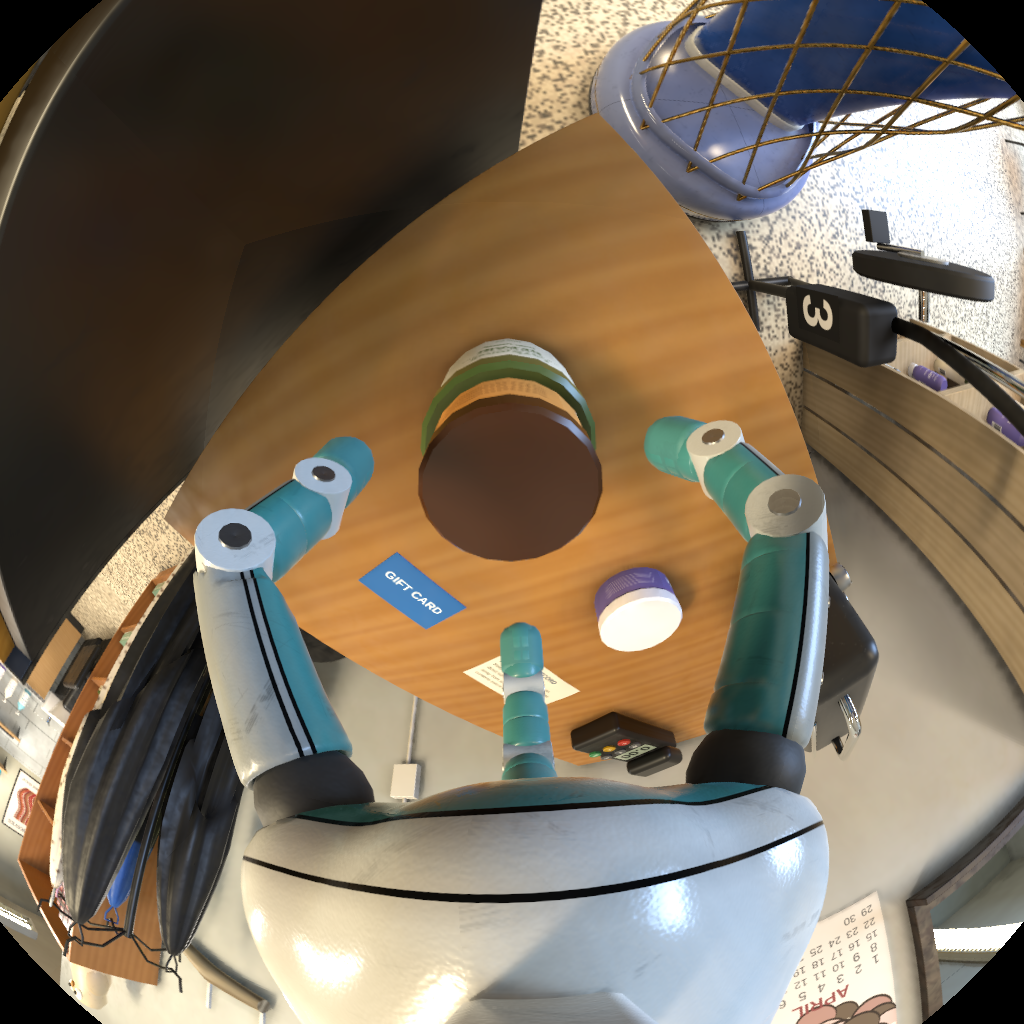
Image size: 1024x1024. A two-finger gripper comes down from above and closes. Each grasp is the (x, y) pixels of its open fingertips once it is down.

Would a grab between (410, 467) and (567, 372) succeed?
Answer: Yes

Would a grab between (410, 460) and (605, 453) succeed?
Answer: Yes

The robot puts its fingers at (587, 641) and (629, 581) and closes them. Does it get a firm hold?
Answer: No

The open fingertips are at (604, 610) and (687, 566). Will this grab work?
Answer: No

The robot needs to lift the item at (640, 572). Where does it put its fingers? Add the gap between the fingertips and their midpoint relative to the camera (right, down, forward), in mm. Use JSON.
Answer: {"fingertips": [[587, 616], [680, 583]], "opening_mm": 90, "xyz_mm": [109, 79, 337]}

